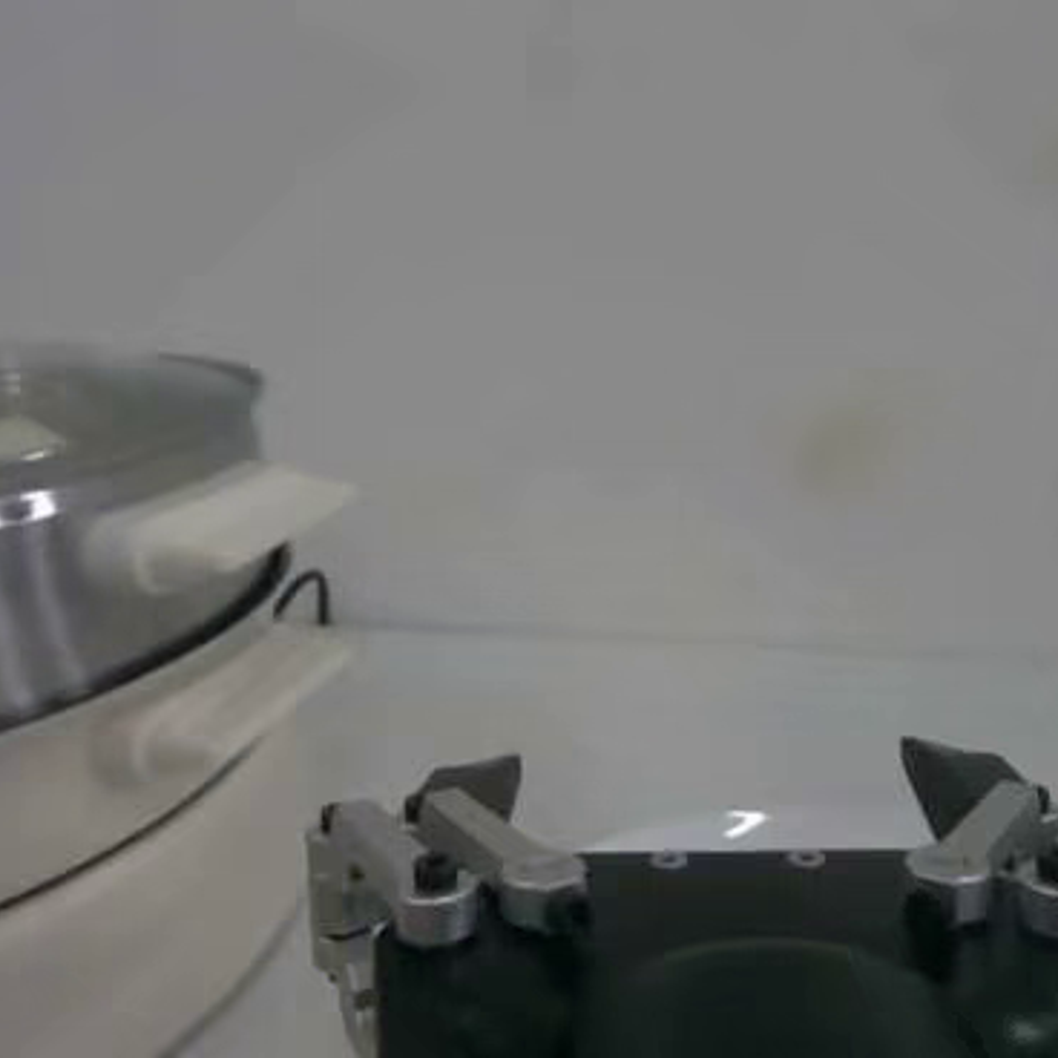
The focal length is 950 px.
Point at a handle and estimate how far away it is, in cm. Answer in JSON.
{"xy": [208, 723], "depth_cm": 29.5}
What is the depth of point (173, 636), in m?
0.310
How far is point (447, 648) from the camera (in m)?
0.643
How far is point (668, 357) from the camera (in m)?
0.584
